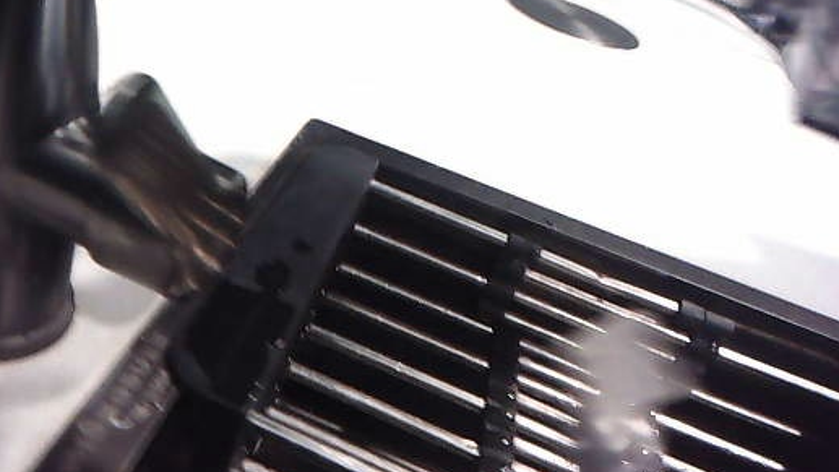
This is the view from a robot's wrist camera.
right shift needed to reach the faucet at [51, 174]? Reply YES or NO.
NO
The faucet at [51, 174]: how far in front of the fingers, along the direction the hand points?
Roughly 12 centimetres ahead of the tips.
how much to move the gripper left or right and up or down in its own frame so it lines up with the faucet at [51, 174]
It's 8 centimetres to the left and 4 centimetres down.
